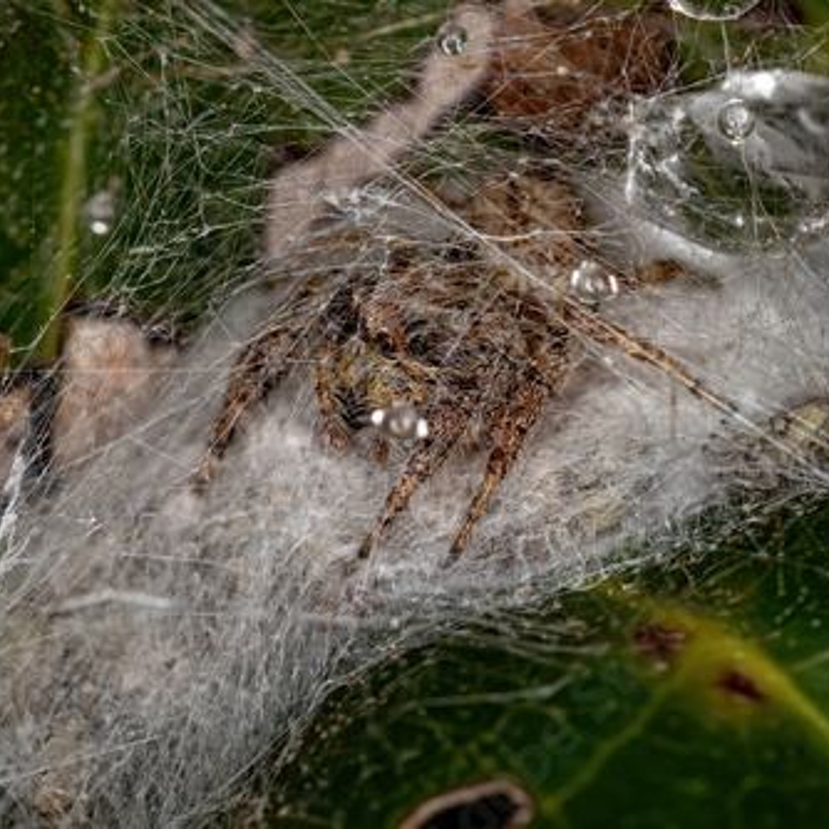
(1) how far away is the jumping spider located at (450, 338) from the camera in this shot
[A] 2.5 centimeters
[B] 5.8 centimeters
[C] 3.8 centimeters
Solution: A
